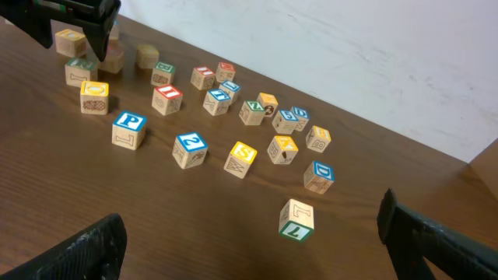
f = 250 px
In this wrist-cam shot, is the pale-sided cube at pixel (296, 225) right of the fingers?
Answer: yes
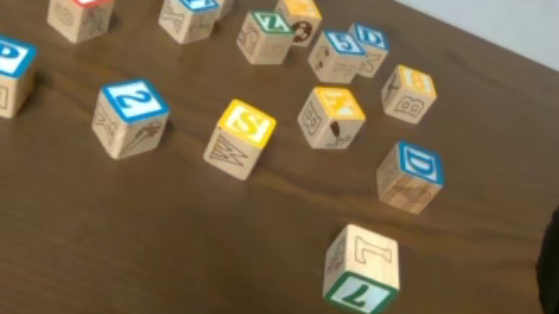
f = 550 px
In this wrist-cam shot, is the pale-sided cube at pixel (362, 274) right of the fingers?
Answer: yes
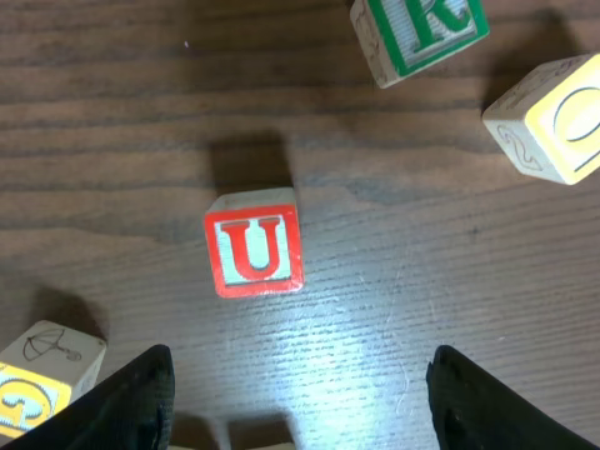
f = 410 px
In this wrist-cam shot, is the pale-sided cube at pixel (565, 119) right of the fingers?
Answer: yes
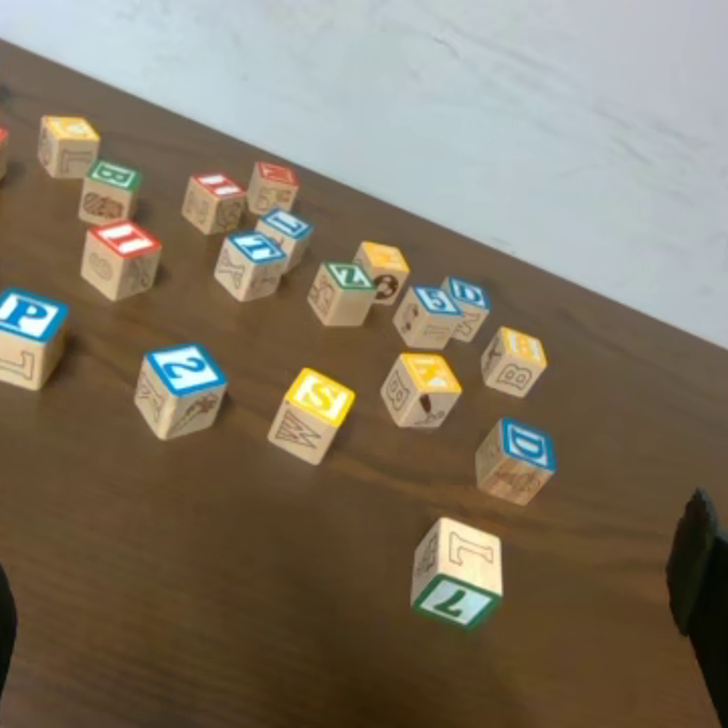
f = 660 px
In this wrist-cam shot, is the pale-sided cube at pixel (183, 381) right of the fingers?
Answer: no
